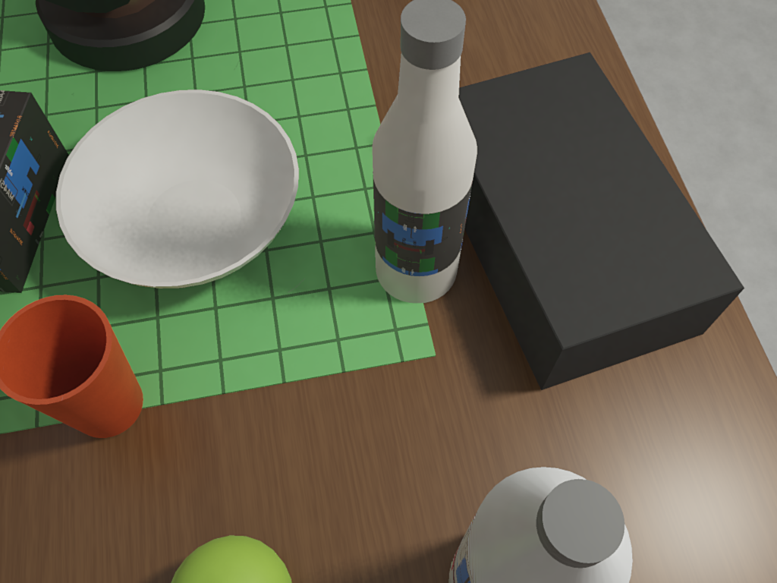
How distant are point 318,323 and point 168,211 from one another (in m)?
0.15

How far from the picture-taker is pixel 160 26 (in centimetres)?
61.5

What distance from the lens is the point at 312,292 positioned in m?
0.54

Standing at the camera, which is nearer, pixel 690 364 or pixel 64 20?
pixel 690 364

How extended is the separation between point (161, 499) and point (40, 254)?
21.2 centimetres

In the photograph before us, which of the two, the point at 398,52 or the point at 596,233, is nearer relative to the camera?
the point at 596,233

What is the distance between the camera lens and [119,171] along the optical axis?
56.2 cm

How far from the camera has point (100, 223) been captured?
1.770 feet

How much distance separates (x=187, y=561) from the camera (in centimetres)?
40.5

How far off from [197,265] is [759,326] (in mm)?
1019

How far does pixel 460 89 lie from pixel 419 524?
302mm

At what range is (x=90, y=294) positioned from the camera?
0.54 meters

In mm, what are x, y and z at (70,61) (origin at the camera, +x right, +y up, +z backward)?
(-275, 198, -642)

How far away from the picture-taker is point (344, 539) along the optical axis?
45.9 centimetres

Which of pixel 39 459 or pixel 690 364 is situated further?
pixel 690 364

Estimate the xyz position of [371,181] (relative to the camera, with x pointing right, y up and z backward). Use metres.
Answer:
(-0.013, 0.086, -0.583)

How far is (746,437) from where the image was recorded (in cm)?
48.9
